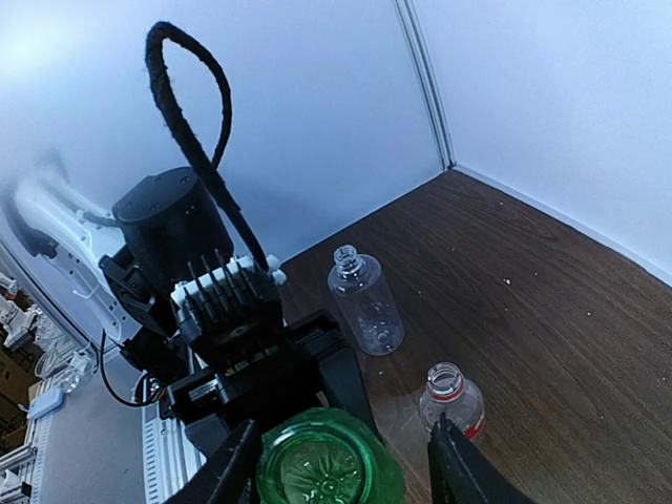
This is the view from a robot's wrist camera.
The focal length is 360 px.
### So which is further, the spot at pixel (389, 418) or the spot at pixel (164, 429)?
the spot at pixel (164, 429)

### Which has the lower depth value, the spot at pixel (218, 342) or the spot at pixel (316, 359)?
the spot at pixel (218, 342)

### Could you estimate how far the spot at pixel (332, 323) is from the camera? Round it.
7 inches

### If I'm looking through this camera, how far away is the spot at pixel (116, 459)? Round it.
18 inches

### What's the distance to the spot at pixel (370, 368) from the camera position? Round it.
19 inches

